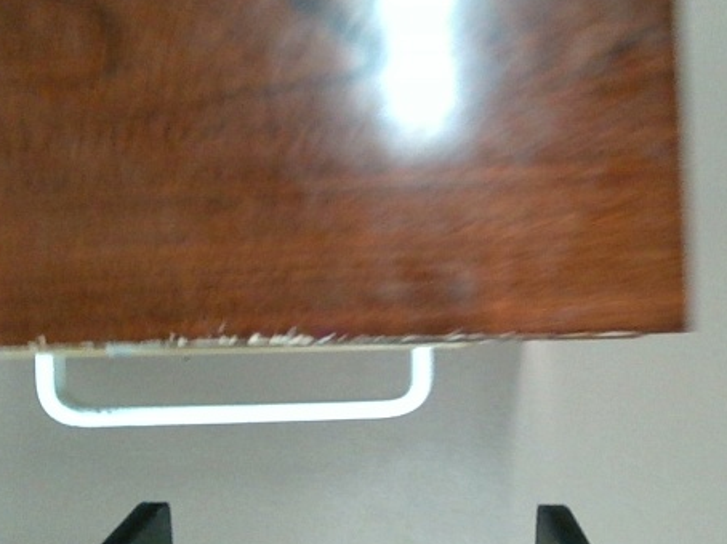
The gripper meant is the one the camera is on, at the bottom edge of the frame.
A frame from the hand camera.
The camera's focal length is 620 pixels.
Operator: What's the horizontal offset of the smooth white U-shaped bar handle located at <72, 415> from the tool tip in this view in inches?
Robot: 7.9 left
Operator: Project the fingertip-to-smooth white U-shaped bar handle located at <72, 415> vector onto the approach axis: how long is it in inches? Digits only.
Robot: 9.5
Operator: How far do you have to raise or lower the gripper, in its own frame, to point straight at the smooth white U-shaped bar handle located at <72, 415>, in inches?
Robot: 1.3 down
